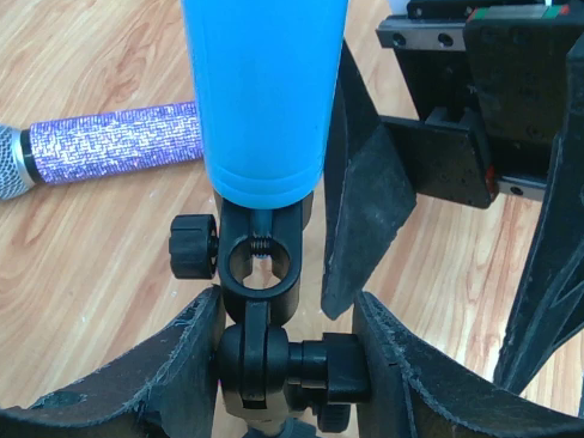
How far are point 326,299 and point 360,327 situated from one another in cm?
10.6

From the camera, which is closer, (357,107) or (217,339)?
(217,339)

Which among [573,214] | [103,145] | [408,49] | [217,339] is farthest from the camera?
[103,145]

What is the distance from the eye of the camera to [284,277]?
128 mm

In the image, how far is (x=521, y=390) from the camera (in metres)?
0.178

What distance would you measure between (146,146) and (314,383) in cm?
25.3

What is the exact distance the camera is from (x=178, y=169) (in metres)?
0.366

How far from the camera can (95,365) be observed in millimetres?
303

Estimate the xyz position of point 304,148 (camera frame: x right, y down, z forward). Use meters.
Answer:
(0.003, -0.016, 0.120)

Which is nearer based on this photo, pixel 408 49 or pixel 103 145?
pixel 408 49

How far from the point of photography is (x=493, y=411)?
0.068 meters

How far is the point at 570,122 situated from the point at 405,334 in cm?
8.6

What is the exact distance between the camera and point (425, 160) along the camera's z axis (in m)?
0.235

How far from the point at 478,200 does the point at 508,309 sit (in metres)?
0.122

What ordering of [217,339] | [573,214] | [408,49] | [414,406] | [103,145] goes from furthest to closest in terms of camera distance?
[103,145], [408,49], [573,214], [217,339], [414,406]

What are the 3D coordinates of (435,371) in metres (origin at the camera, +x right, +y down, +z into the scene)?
(0.025, 0.026, 0.088)

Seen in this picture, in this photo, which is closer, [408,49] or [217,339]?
[217,339]

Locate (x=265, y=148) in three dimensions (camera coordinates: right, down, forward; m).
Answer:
(-0.006, -0.015, 0.116)

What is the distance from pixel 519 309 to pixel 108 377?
0.136 m

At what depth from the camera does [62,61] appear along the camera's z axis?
410mm

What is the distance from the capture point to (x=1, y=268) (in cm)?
33.0

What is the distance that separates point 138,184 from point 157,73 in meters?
0.100

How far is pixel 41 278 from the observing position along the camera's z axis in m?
0.327
